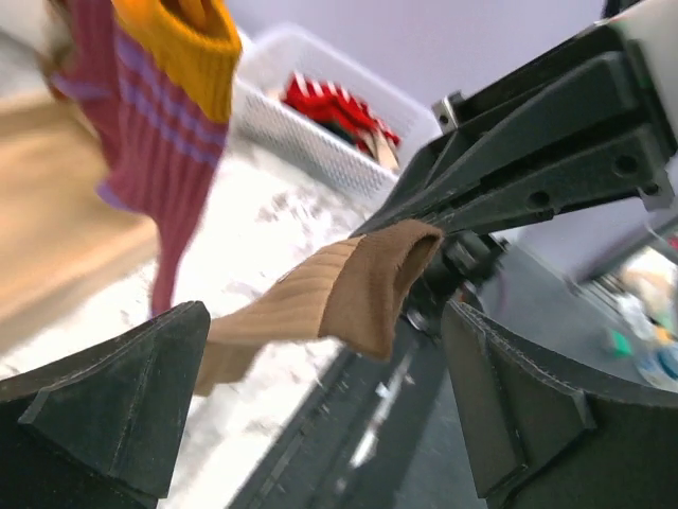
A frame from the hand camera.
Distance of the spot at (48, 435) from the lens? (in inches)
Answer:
That's 2.7 in.
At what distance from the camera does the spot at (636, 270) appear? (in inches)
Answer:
That's 35.6 in.
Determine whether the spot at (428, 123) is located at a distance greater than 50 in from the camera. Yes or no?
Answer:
No.
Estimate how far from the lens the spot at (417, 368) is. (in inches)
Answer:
Close to 22.2 in.
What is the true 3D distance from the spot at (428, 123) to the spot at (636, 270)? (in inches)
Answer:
It comes to 22.5 in.
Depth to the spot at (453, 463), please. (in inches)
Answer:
The camera is 19.7 in from the spot at (453, 463).
